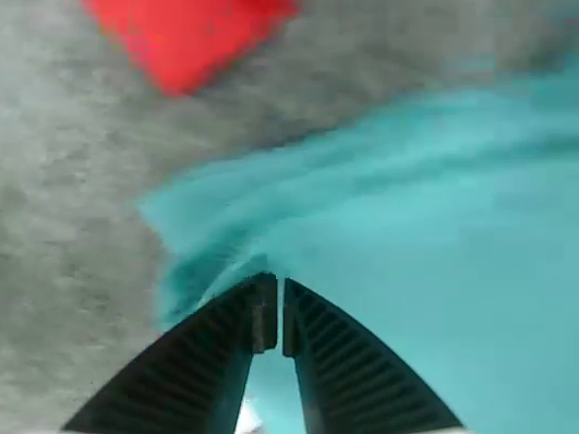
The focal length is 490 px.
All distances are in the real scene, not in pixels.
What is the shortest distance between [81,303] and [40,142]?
0.189 feet

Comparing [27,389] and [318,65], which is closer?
[318,65]

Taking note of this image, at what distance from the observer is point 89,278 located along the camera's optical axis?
6.51 inches

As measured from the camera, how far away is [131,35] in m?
0.122

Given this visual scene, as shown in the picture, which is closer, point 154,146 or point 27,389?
point 154,146

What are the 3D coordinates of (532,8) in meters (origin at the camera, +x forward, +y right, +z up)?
(0.116, 0.059, 0.050)

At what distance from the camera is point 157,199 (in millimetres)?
148

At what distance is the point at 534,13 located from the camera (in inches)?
4.58

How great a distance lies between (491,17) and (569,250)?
6.8 cm

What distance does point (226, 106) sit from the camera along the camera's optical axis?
13.3 centimetres

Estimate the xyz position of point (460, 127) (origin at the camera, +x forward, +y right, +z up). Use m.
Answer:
(0.122, 0.043, 0.023)

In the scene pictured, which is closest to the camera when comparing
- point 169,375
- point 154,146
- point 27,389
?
point 169,375

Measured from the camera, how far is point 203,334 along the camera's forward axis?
0.108 m

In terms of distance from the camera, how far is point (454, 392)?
0.165 m

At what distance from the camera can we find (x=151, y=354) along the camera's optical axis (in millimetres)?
98

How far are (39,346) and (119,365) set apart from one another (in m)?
0.029

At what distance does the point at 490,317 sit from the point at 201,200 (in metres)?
0.094
